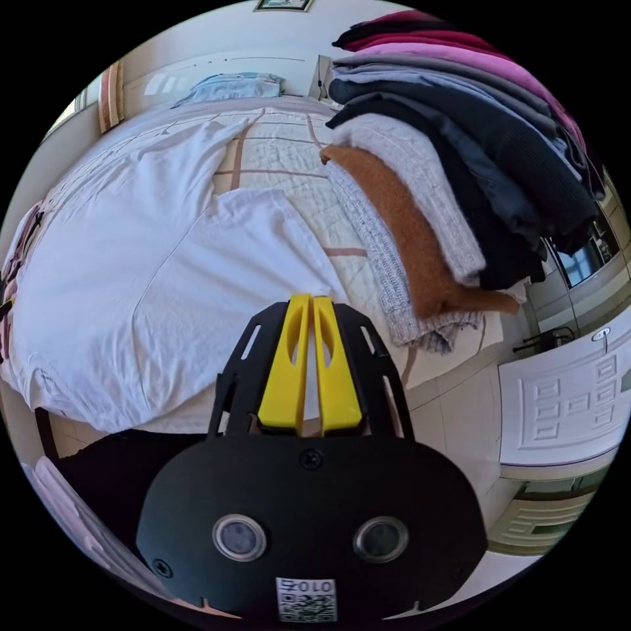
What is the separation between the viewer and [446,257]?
111 millimetres

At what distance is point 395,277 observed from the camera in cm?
16.8

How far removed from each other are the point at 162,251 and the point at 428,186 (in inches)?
10.32

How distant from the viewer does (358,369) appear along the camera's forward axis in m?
0.07

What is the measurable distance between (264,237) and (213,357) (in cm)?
13.5

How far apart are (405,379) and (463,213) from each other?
190 mm

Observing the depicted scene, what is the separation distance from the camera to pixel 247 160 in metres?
0.25

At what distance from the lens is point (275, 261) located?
0.18 m

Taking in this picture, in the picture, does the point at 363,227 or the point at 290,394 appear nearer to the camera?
the point at 290,394

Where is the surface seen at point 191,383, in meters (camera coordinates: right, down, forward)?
(-0.107, 0.054, 0.133)

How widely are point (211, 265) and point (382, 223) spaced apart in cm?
18.5

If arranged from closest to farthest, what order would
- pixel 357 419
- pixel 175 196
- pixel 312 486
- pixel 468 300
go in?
pixel 312 486 < pixel 357 419 < pixel 468 300 < pixel 175 196

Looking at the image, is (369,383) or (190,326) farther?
(190,326)

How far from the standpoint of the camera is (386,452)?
0.148 ft

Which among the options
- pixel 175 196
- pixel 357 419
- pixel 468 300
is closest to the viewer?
pixel 357 419

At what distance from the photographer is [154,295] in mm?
139

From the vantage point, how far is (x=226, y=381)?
0.07m

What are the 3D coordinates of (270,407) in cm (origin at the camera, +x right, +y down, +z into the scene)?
(-1.7, 3.2, 6.3)

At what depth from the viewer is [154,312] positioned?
0.442 feet

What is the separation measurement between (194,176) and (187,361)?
0.29 m

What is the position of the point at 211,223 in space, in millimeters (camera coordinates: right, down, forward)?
(-123, -115, 180)

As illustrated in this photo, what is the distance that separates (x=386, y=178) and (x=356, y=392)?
0.20 metres

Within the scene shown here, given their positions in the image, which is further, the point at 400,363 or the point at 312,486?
the point at 400,363
